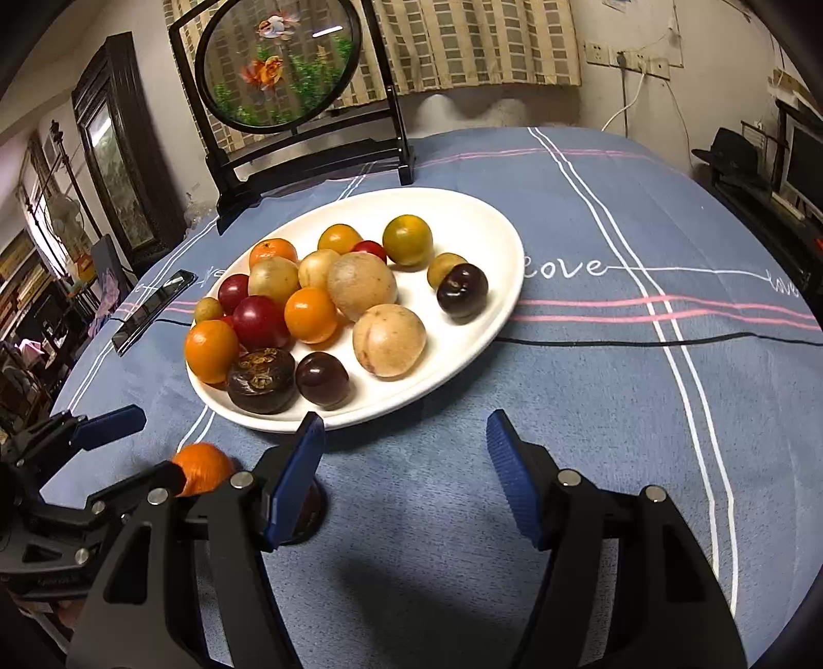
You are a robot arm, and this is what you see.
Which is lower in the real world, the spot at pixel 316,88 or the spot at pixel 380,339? the spot at pixel 380,339
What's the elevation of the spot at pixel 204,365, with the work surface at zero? approx. 1.6 inches
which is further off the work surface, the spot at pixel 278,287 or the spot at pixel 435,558 the spot at pixel 278,287
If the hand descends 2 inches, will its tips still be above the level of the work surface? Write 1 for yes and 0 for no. 0
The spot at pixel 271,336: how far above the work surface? approx. 0.9 inches
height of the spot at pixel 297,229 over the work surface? approx. 0.9 inches
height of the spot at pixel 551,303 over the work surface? approx. 0.0 inches
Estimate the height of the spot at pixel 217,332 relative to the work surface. approx. 1.9 inches
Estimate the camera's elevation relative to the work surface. approx. 5.4 inches
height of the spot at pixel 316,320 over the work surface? approx. 1.0 inches
